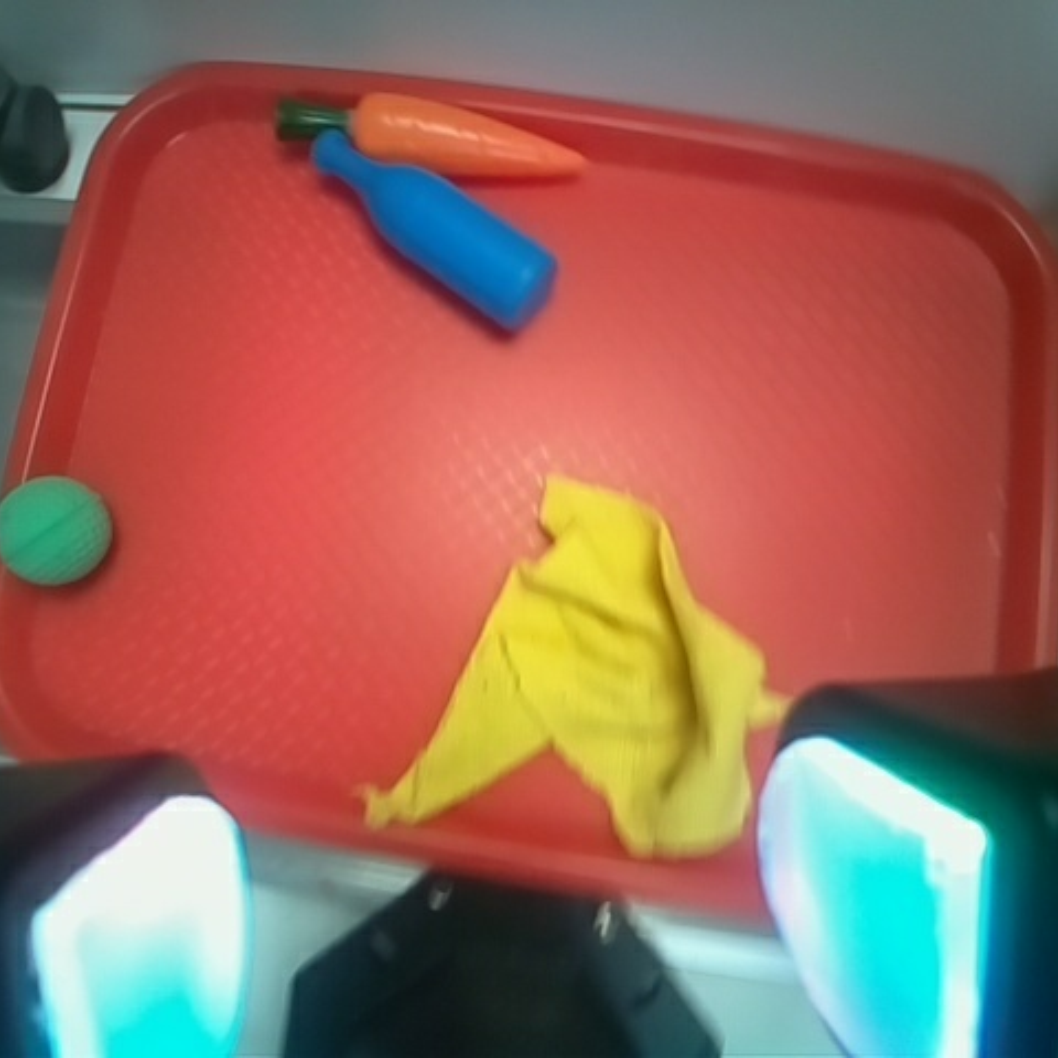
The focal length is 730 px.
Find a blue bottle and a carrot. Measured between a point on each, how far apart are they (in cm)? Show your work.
Blue bottle: pixel (426, 219), depth: about 27.0 cm
Carrot: pixel (441, 137), depth: about 28.2 cm
Gap across the image: about 3.9 cm
Depth gap = 28.2 - 27.0 = 1.2 cm
Total distance = sqrt(gap across the image^2 + depth gap^2) = sqrt(3.9^2 + 1.2^2) = 4.1 cm
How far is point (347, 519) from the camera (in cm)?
28.1
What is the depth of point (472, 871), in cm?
25.7
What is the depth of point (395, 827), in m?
0.26
